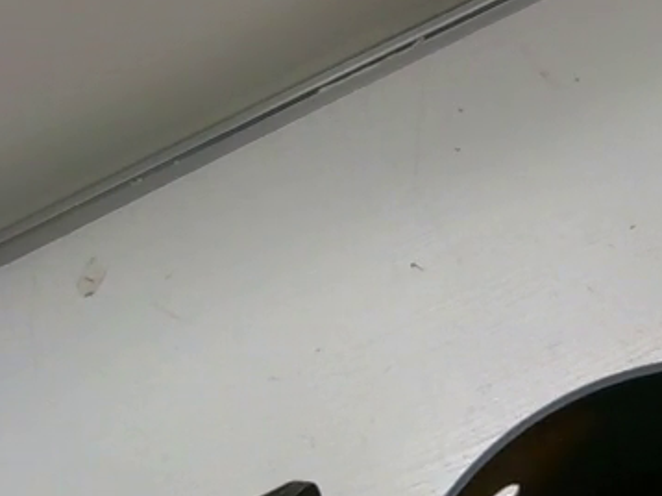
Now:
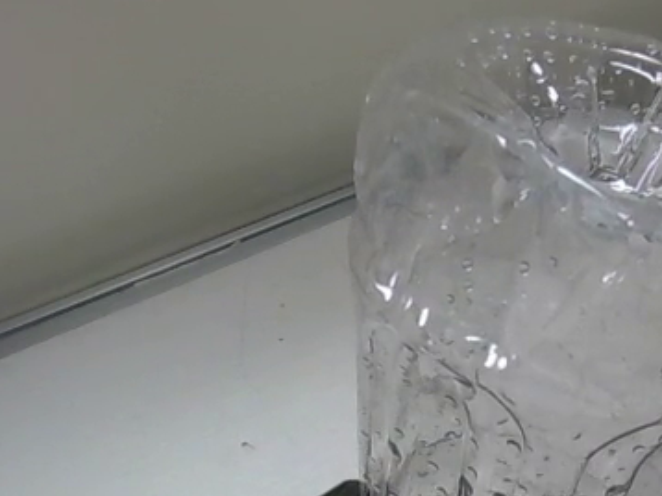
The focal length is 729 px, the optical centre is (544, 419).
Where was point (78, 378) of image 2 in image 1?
[262, 191]
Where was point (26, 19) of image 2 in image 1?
out of view
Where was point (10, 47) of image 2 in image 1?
out of view
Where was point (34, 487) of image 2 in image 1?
[222, 300]
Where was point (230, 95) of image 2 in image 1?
out of view
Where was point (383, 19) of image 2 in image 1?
out of view
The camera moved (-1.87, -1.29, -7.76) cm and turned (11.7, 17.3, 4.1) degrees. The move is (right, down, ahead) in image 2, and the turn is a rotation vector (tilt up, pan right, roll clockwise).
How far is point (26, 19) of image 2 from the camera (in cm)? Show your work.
Match in image 1: out of view, so can't triangulate
Depth by eye ≈ 44.3 cm
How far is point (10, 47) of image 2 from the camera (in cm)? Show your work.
Match in image 1: out of view, so can't triangulate
Depth by eye ≈ 44.9 cm
